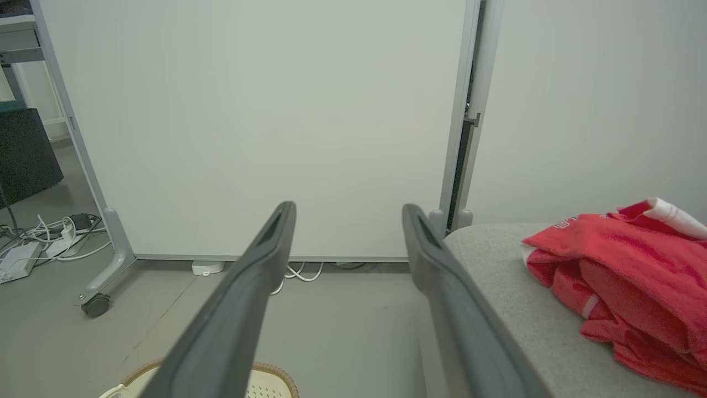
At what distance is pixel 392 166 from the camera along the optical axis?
0.71 meters

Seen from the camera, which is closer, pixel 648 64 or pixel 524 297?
pixel 524 297

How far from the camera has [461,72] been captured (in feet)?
2.02

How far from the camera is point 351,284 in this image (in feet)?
2.74

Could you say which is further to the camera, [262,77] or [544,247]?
[262,77]

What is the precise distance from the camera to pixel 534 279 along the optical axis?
1.084 feet

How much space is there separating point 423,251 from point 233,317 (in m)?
0.06

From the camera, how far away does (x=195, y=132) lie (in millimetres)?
683

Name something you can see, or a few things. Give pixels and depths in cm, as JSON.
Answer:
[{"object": "seat", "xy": [513, 309], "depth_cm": 30.3}]

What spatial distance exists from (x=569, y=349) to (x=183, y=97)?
2.734 feet

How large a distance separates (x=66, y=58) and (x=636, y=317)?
3.617 ft

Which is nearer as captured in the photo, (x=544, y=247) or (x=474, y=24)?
(x=544, y=247)

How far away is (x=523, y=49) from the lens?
588mm

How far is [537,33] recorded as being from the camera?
22.60 inches

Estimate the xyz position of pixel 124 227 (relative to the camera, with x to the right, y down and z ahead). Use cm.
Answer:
(-70.3, 9.4, 80.9)

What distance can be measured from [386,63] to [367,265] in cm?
61.9

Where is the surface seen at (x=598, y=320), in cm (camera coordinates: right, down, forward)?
(23.1, 11.7, 24.3)

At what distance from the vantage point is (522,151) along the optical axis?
2.245ft
